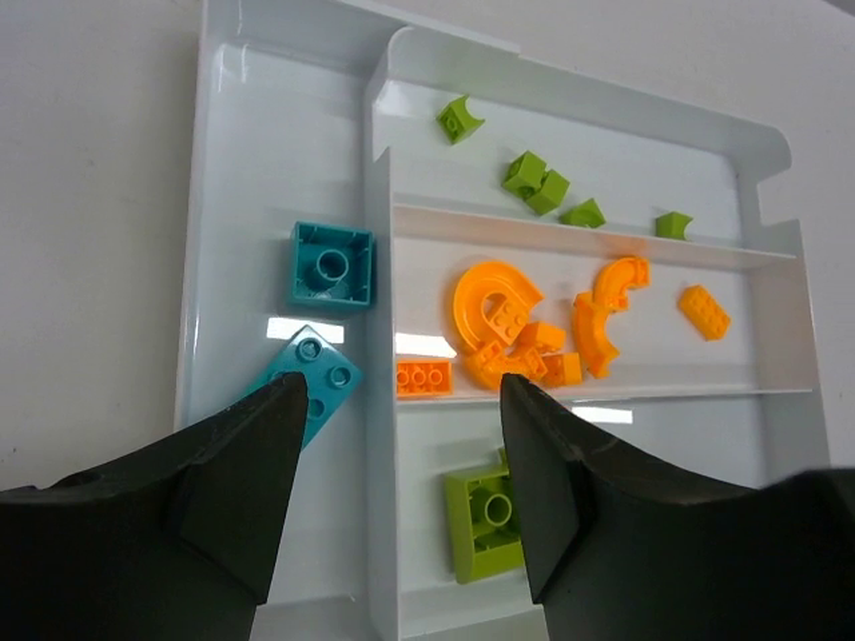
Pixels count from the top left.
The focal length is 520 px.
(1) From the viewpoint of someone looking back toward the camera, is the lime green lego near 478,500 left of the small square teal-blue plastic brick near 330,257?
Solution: Yes.
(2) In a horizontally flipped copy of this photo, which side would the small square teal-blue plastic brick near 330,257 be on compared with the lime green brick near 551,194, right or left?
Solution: Right.
